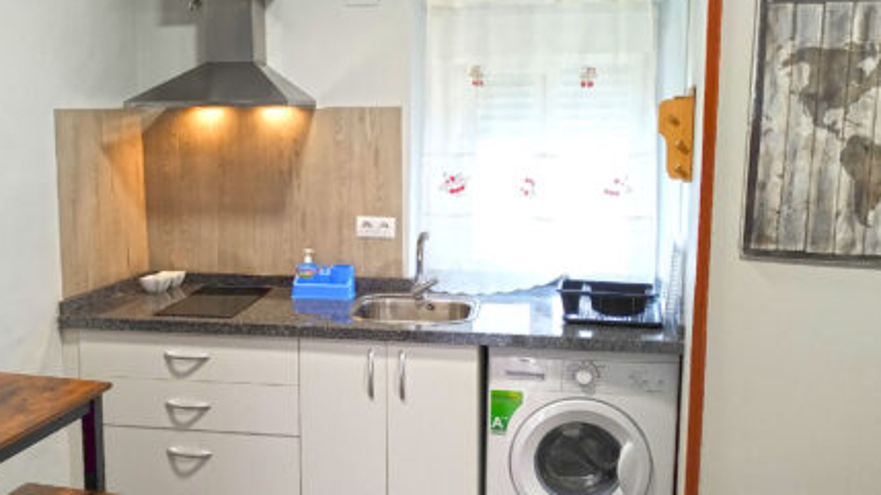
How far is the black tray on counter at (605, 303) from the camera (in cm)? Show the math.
Edges: (561, 301), (659, 305)
Physical span ≈ 33.3 cm
Span in the image = √((659 - 561)² + (305 - 301)²) = 98 px
Focal length ≈ 890 px
Distance = focal length · physical span / span in the image = 890 · 33.3 / 98 = 302.4 cm
